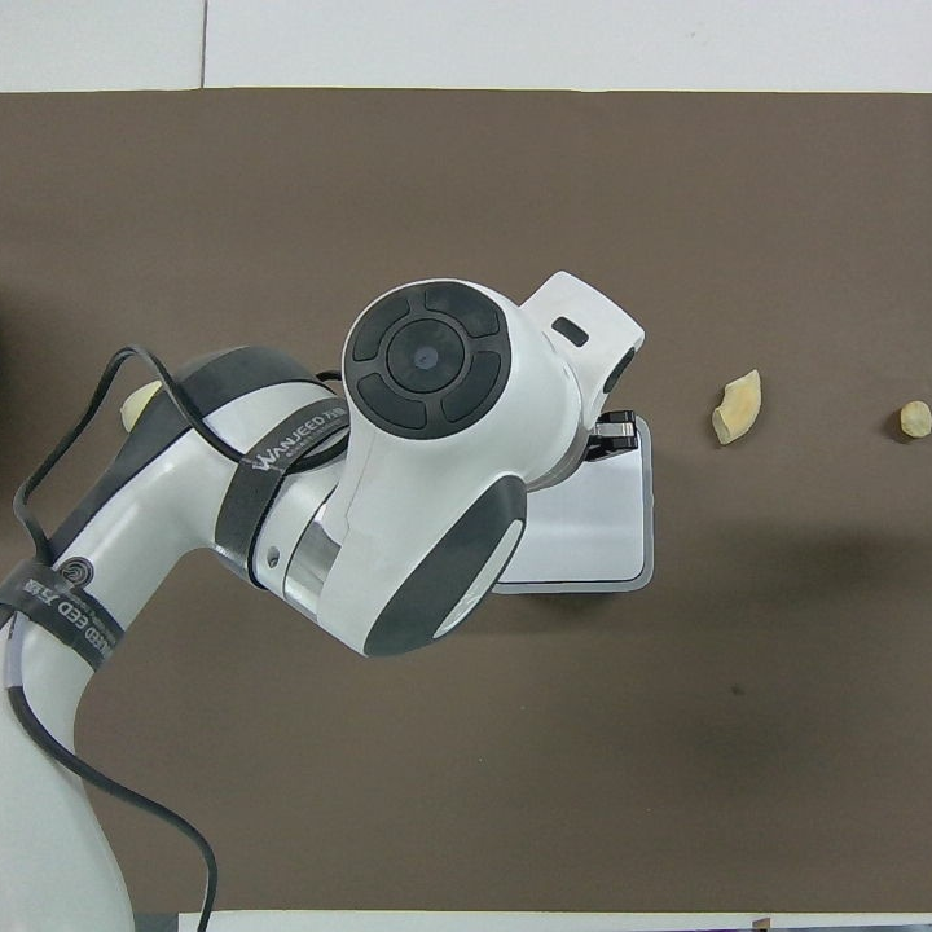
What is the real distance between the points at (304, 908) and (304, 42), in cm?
84.7
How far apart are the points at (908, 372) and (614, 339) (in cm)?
48.3
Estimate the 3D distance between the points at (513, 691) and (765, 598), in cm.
25.5
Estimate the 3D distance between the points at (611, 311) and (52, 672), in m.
0.324
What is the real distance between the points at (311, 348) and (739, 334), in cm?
42.3
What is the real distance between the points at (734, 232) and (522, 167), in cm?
22.2
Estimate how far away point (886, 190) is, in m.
0.886
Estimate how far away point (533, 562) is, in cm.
72.8
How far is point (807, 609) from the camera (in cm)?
84.3
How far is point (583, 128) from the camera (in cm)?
89.0
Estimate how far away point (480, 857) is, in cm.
81.6
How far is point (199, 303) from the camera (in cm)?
87.7
